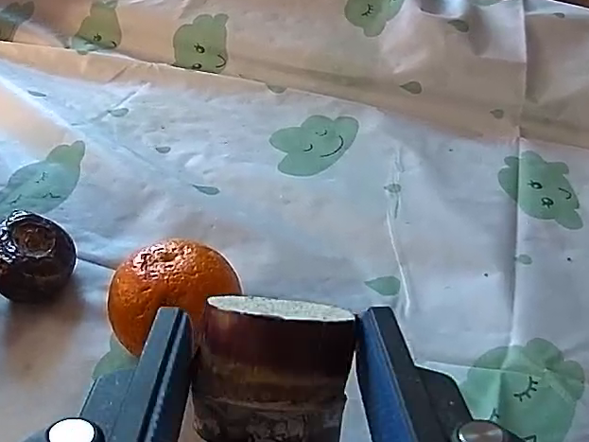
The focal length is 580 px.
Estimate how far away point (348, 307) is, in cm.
21.4
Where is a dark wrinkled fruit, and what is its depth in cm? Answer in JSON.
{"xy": [28, 253], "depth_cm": 20.8}
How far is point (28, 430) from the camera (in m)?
0.164
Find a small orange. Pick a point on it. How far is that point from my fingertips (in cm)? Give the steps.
Where the fingertips would meet: pixel (274, 332), depth ~ 12.9 cm
Small orange: pixel (181, 274), depth ~ 18.3 cm
Ahead = object depth - fingertip depth = 18.3 - 12.9 = 5.4 cm
Right of the fingertips ~ -2.9 cm
Down from the fingertips ~ -0.4 cm
Straight-line distance = sqrt(ahead**2 + right**2 + down**2) = sqrt(5.4**2 + (-2.9)**2 + (-0.4)**2) = 6.1 cm
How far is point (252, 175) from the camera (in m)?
0.289
